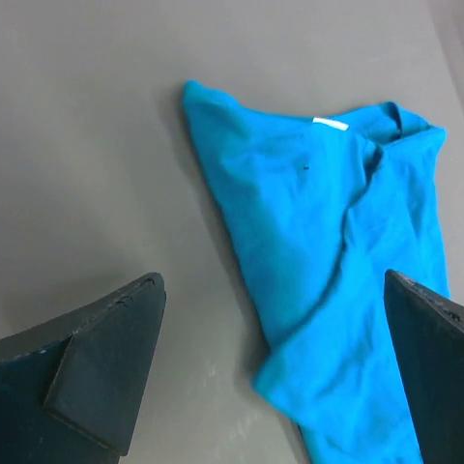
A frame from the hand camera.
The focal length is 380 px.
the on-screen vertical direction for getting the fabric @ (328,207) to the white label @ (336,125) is up
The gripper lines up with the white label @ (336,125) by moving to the right.
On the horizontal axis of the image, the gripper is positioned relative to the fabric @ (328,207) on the left.
